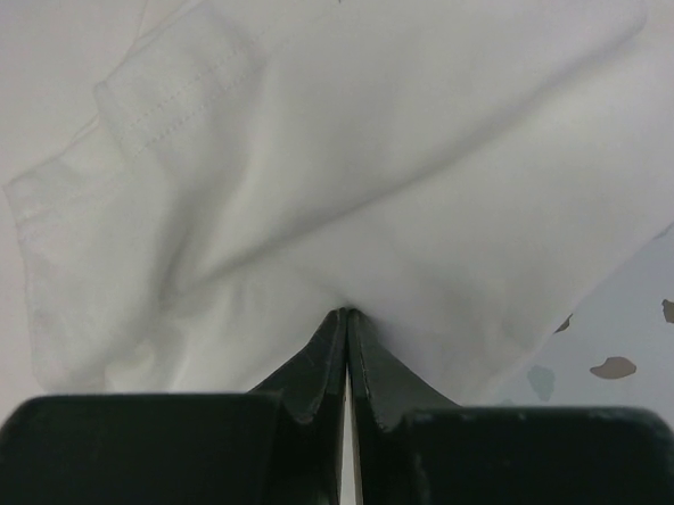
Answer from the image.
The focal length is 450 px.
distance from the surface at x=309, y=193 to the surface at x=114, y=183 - 5.5 centimetres.
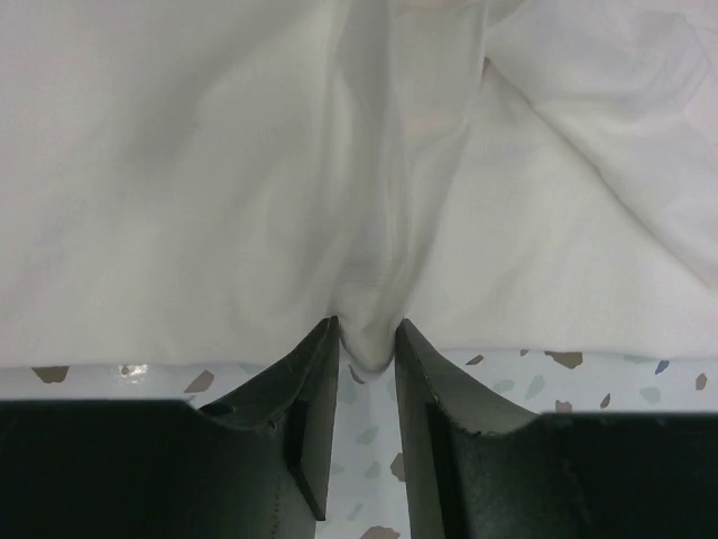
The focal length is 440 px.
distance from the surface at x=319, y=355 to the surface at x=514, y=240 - 12.0 centimetres.
